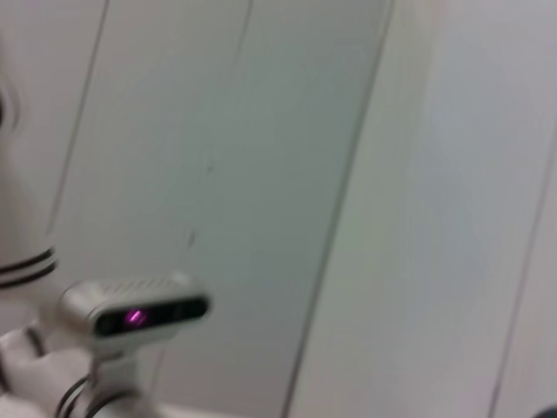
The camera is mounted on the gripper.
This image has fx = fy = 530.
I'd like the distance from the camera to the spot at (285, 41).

about 126 cm

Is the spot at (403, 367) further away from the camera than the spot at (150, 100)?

no

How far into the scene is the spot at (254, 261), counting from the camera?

about 125 cm

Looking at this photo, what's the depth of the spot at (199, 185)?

about 123 cm

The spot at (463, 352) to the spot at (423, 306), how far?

about 12 cm

